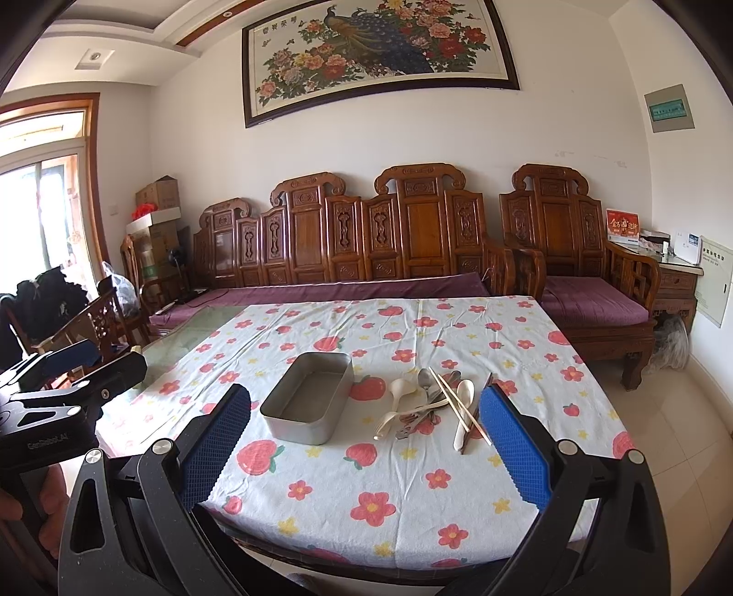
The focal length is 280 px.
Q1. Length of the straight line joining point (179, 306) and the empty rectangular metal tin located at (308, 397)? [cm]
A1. 153.4 cm

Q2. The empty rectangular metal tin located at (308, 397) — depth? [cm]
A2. 54.0 cm

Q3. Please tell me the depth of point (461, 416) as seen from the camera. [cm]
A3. 42.1 cm

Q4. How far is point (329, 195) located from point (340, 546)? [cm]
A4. 168.2 cm

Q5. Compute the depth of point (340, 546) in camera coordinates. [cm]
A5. 25.6 cm

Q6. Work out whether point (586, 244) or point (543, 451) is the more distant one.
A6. point (586, 244)

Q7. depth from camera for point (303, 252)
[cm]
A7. 171.3 cm

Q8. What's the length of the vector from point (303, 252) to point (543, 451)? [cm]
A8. 174.8 cm

